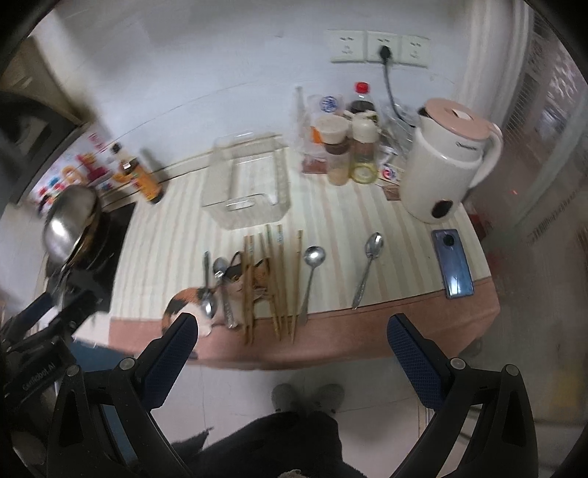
Input: For this image, determine the depth of the point at (310,289).
Options: 83.2 centimeters | 23.1 centimeters | 43.8 centimeters
Output: 43.8 centimeters
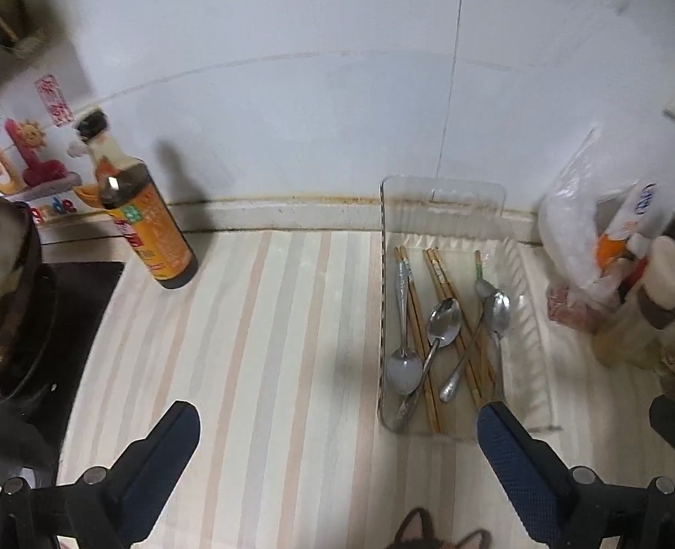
Input: For this image, determine the depth of the point at (423,477).
Options: 7.9 centimeters | 14.6 centimeters | 26.9 centimeters | 49.5 centimeters
Output: 26.9 centimeters
